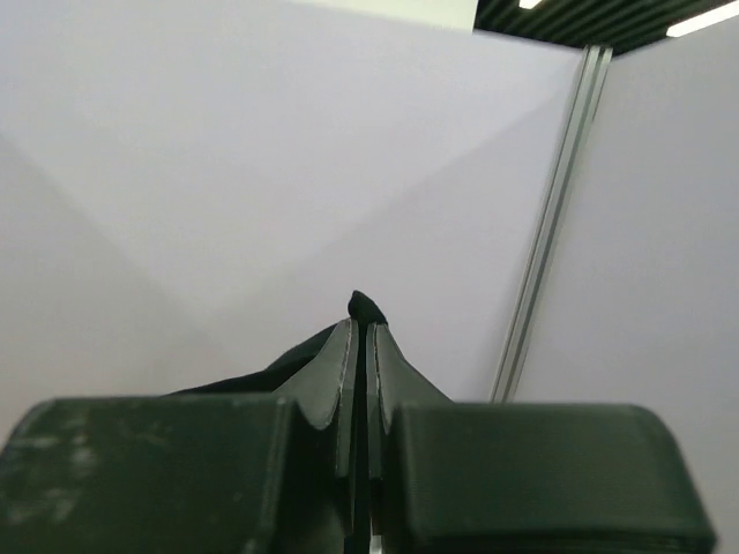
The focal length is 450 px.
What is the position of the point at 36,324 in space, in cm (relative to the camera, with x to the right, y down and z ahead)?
(-59.4, 8.6, 79.4)

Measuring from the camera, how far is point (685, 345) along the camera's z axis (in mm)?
474

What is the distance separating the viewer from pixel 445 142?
72.0 centimetres

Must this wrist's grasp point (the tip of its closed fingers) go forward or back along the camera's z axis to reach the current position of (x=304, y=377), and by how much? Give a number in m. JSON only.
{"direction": "back", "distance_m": 0.055}

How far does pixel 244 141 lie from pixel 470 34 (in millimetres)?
384

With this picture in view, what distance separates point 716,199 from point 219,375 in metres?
0.780

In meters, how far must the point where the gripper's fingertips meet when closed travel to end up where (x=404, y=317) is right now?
0.657

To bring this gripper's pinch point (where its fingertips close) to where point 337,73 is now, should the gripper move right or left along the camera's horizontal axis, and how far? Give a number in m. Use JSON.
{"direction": "left", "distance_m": 0.049}

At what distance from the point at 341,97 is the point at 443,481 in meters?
0.731

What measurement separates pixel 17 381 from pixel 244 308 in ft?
1.481

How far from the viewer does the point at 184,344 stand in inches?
31.87

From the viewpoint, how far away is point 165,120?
702 mm

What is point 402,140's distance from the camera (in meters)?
0.719

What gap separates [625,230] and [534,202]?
0.582 ft

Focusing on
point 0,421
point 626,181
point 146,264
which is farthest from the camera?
point 0,421

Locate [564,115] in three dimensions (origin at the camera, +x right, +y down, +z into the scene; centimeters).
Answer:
(30.6, -25.5, 71.3)

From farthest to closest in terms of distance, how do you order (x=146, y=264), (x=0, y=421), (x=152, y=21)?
(x=0, y=421) → (x=146, y=264) → (x=152, y=21)

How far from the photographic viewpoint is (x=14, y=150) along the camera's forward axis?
710 mm

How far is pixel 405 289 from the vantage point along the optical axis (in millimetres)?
786

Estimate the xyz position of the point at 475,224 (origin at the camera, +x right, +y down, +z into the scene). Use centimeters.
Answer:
(17.3, -8.7, 75.6)

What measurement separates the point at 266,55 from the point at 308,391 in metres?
0.708

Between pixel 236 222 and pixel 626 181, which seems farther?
pixel 236 222

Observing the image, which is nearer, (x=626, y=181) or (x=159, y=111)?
(x=626, y=181)

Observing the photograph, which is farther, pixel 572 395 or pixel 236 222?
pixel 236 222

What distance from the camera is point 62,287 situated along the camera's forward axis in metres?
0.775

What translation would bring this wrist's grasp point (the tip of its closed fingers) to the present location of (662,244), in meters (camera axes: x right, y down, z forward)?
(0.347, -0.056, 0.380)

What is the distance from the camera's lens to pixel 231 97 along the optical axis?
27.38 inches
